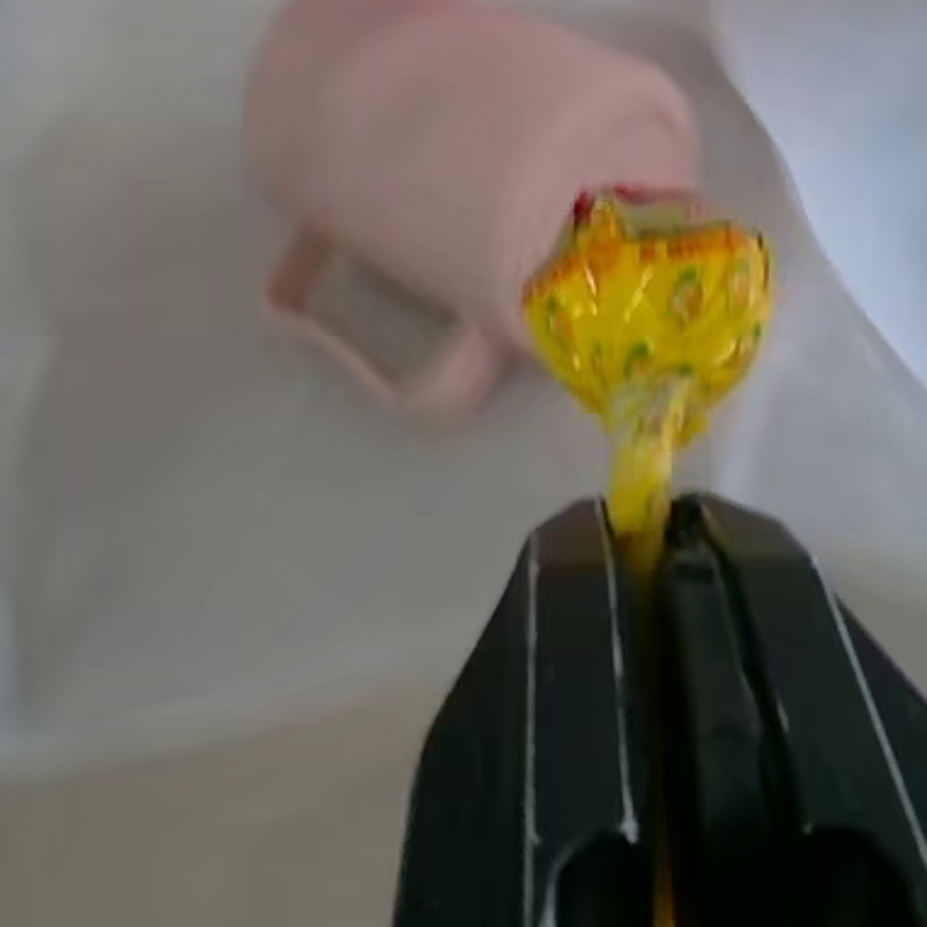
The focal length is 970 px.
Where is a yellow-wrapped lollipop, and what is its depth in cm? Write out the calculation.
Location: (648, 307)
Edge pixels: (528, 323), (708, 409)
Size in the image = √((708 - 528)² + (409 - 323)²) = 199 px
True size ≈ 2.1 cm
Depth = focal length · true size / size in the image = 970 · 2.1 / 199 = 10.2 cm
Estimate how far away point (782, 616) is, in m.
0.068
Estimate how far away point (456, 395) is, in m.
0.226
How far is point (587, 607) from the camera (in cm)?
7.0
